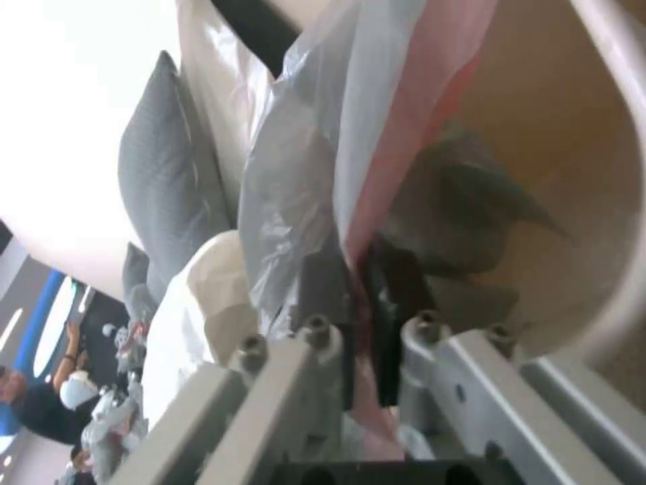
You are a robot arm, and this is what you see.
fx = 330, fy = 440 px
depth from camera for the point at [186, 224]
In cm, please. A rough figure will do. Just the number. 66
How far apart are the point at [186, 224] and the point at [152, 211] in real space, point to point, in cm? A rough figure will do. Just the number. 8
Estimate depth: the point at [66, 65]. In cm, please. A rough figure will do. Just the number. 107
From this vantage point, how far off is the point at [169, 203], in cm? A rough figure will do. Just the number. 66
How far does the camera sit from the point at [194, 122], in cm? A rough figure will do. Just the number. 70
